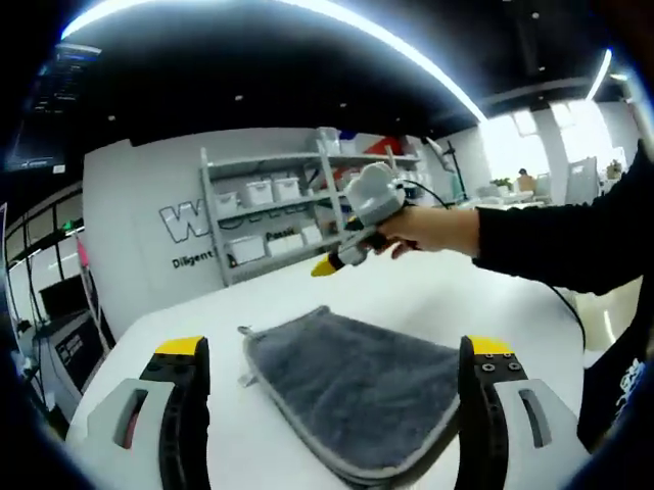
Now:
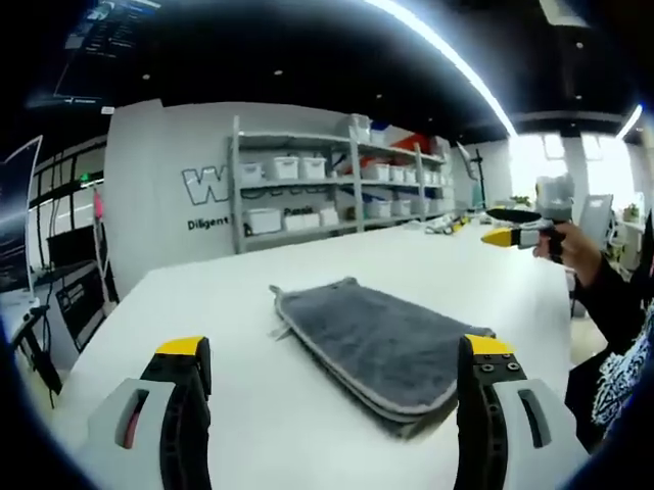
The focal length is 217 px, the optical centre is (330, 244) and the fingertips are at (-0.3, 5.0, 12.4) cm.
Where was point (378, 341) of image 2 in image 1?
[345, 385]
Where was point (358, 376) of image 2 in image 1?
[317, 433]
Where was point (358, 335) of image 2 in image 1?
[323, 378]
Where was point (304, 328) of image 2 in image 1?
[267, 374]
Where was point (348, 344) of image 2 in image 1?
[312, 391]
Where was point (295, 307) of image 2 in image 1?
[261, 350]
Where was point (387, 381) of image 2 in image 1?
[349, 437]
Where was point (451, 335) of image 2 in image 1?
[430, 369]
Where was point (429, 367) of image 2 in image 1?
[400, 416]
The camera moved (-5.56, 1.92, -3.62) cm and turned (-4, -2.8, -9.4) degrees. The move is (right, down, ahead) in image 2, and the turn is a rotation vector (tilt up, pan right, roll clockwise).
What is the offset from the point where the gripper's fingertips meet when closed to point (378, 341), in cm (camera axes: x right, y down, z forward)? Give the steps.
Match in image 1: (345, 385)
Lens distortion: too large to triangulate
Depth by eye ≈ 23.4 cm
Right of the camera ≈ 5.7 cm
Down from the camera ≈ 11.5 cm
From the fingertips = (right, down, depth) - fingertips = (5.7, 11.5, 23.4) - (-0.3, 5.0, 12.4) = (6.0, 6.5, 11.0) cm
If I closed now, would that point be between the fingertips? no
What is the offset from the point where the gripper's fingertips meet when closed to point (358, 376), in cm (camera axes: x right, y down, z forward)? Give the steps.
Match in image 1: (317, 433)
Lens distortion: too large to triangulate
Depth by eye ≈ 17.7 cm
Right of the camera ≈ 2.6 cm
Down from the camera ≈ 12.5 cm
From the fingertips = (right, down, depth) - fingertips = (2.6, 12.5, 17.7) - (-0.3, 5.0, 12.4) = (2.9, 7.5, 5.3) cm
If I closed now, would that point be between the fingertips? no
